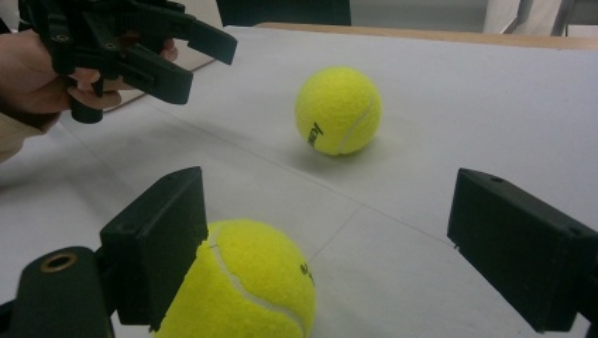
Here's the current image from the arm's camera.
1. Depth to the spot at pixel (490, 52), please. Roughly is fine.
35 centimeters
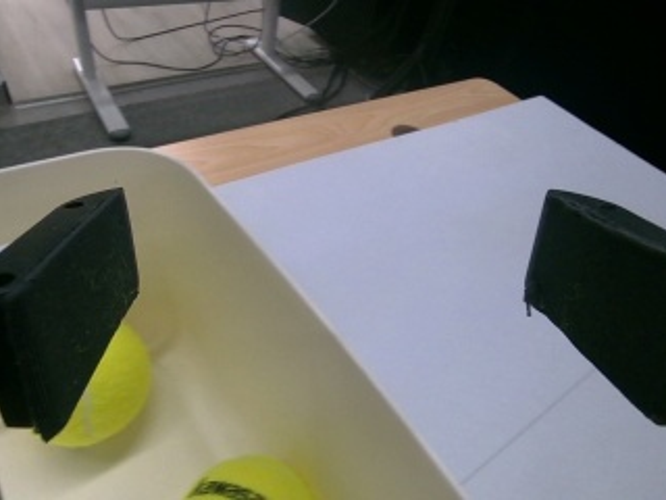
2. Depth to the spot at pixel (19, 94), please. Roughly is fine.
150 centimeters
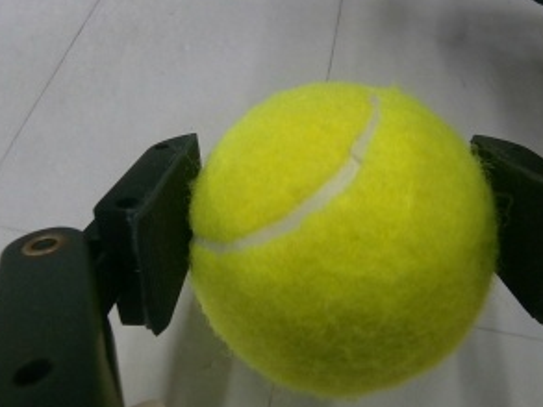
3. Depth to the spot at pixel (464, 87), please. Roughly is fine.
16 centimeters
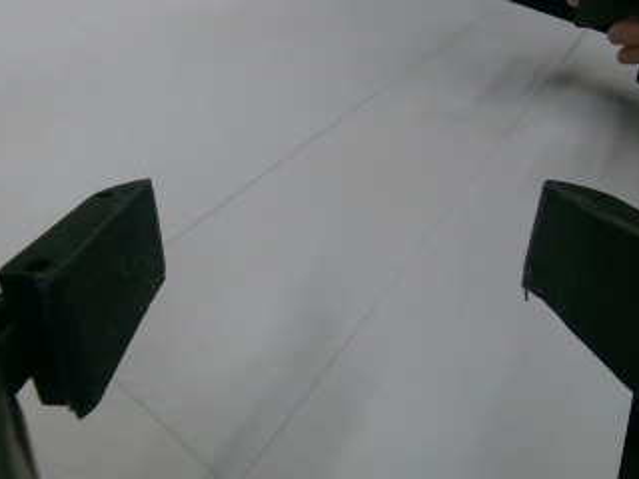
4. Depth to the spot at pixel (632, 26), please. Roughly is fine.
30 centimeters
